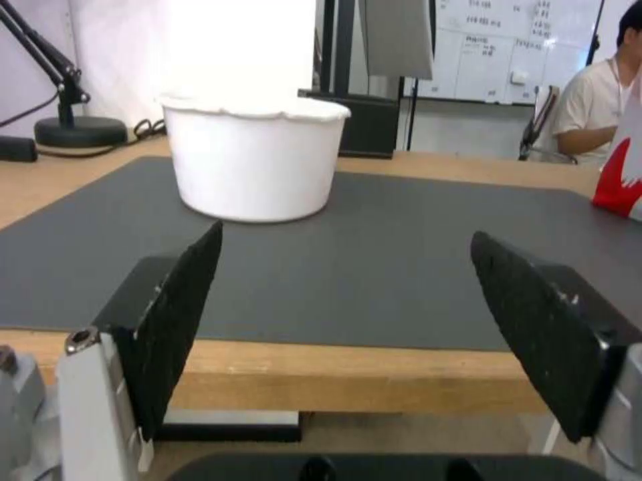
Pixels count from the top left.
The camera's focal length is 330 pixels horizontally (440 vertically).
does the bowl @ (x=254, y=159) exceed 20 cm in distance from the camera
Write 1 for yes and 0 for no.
1
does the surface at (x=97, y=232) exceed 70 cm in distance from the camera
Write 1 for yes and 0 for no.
0
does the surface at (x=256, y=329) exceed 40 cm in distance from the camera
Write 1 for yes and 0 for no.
0
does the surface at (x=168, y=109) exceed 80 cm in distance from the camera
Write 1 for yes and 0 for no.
0
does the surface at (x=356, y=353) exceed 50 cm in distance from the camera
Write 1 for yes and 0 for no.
0
